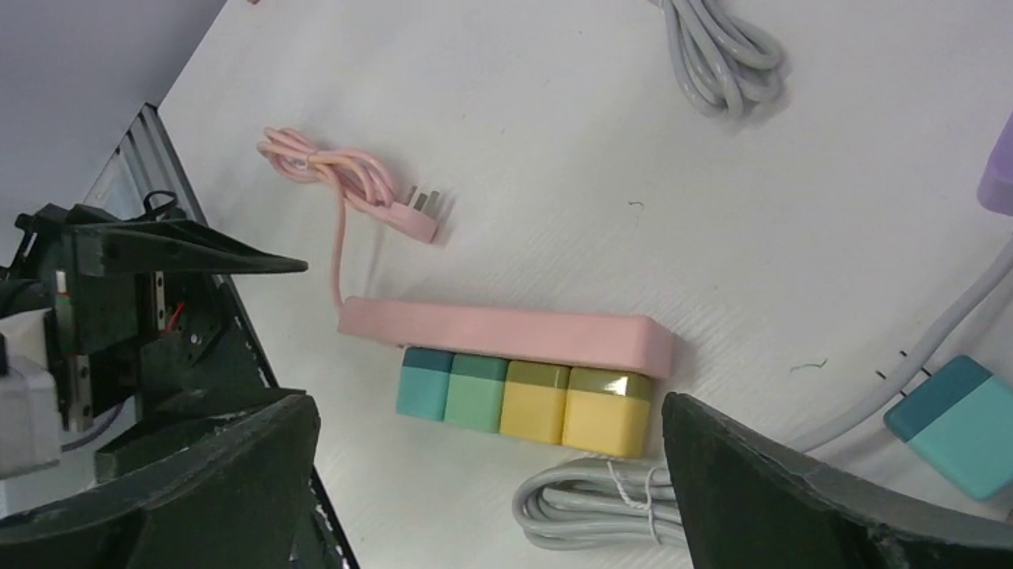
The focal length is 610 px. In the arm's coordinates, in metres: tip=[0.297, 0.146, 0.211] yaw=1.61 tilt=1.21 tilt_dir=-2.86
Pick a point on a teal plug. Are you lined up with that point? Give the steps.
Teal plug: at (966, 421)
Where the gripper would land, going straight down: (694, 452)
Offset right in the picture ≈ 0.114 m
Offset up in the picture ≈ 0.007 m
Picture right, in the arm's axes = (cos(yaw), sin(yaw)) = (cos(1.61), sin(1.61)) = (-0.039, 0.999)
Picture up, in the arm's axes = (-sin(yaw), cos(yaw)) = (-0.999, -0.039)
Move = offset right × picture right + offset up × picture up = 0.114 × (-0.039, 0.999) + 0.007 × (-0.999, -0.039) = (-0.011, 0.114) m
Target = tip + move = (0.297, 0.146) + (-0.011, 0.114) = (0.286, 0.260) m
Length of the move = √((-0.011)² + 0.114²) = 0.115 m
Lined up (within 0.02 m)? 0.115 ≥ 0.02, so no
